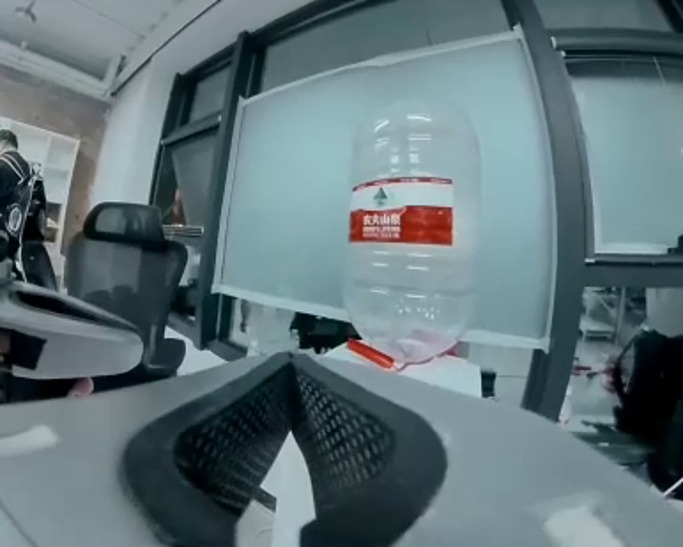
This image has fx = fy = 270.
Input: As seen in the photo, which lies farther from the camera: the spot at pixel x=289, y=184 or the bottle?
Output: spot at pixel x=289, y=184
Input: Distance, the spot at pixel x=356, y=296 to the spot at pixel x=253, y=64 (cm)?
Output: 183.2
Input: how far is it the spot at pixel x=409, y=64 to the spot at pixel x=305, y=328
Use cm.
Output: 136.7
